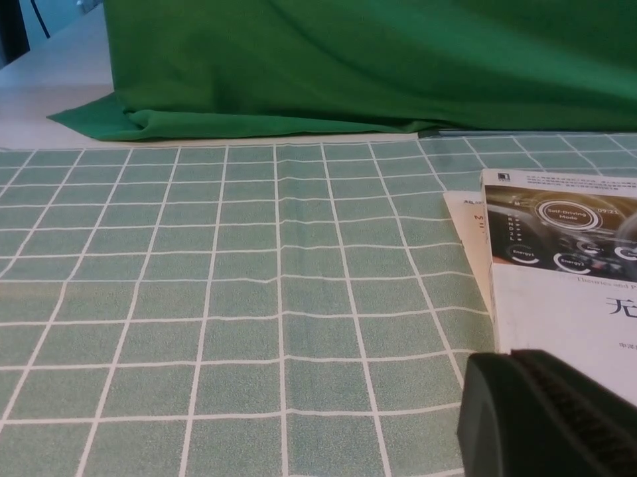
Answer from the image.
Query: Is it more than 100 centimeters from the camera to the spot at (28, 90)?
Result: Nope.
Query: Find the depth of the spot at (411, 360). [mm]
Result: 323 millimeters.
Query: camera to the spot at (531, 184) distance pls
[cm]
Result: 43.4 centimeters.
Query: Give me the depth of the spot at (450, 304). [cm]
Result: 36.6 centimeters.
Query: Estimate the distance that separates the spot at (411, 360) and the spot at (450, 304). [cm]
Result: 5.8 centimeters.
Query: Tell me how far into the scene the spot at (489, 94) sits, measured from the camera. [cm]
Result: 59.6 centimeters.
